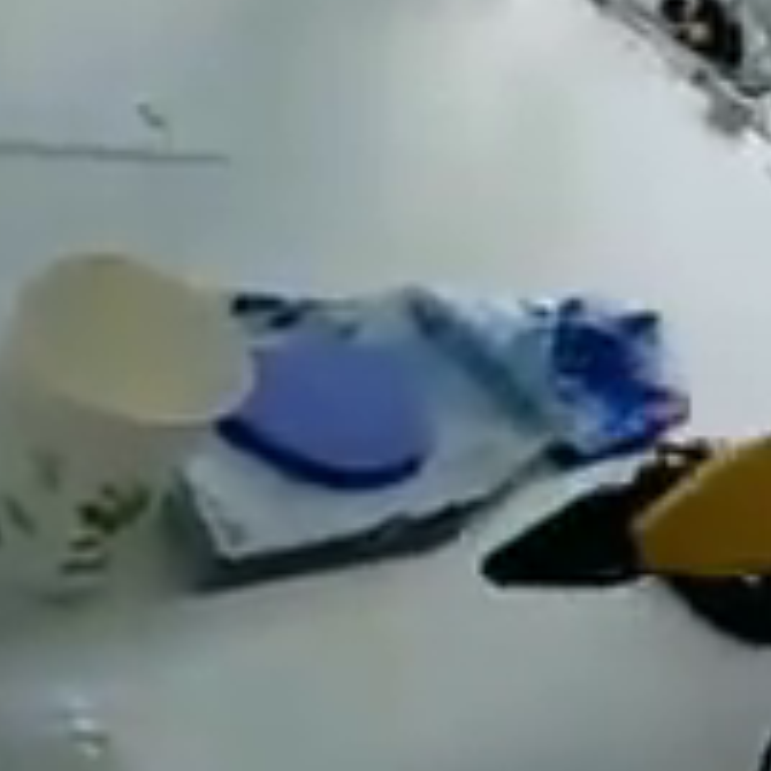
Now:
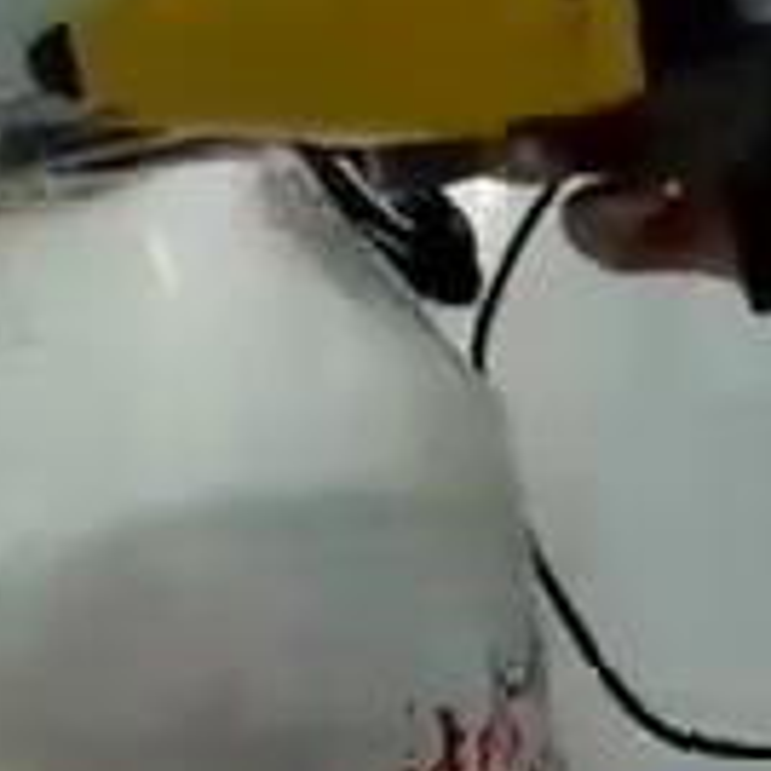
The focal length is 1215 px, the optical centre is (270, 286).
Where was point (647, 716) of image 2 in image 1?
out of view
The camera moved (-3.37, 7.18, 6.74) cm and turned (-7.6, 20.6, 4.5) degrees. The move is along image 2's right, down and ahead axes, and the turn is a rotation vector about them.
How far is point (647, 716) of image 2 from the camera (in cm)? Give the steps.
Same point in image 1: out of view, so can't triangulate
Depth: about 31.0 cm
